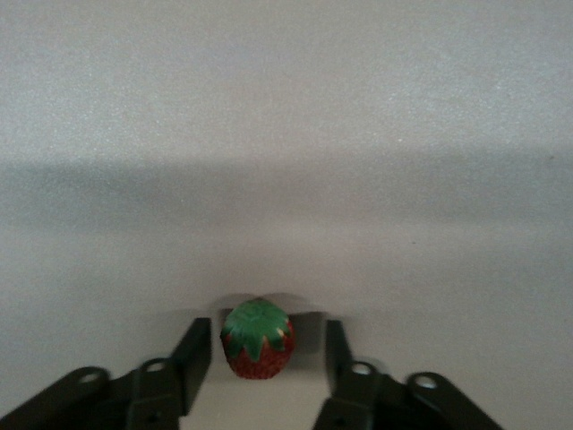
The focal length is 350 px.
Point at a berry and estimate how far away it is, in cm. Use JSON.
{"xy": [258, 340], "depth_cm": 13.7}
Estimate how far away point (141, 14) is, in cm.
13.9
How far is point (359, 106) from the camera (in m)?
0.143
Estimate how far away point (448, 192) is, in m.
0.149
